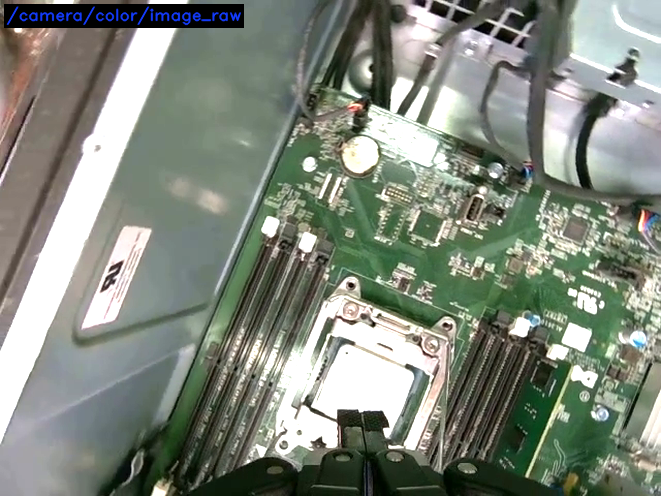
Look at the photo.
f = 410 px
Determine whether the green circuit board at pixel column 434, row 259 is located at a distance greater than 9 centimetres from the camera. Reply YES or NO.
YES
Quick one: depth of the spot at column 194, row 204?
Approx. 14.8 centimetres
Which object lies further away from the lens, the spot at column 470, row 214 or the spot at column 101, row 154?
The spot at column 470, row 214
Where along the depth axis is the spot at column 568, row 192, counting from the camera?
Approx. 21.1 centimetres
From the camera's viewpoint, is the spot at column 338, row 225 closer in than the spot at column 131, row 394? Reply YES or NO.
NO
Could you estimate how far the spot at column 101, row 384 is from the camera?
Approx. 13.4 centimetres
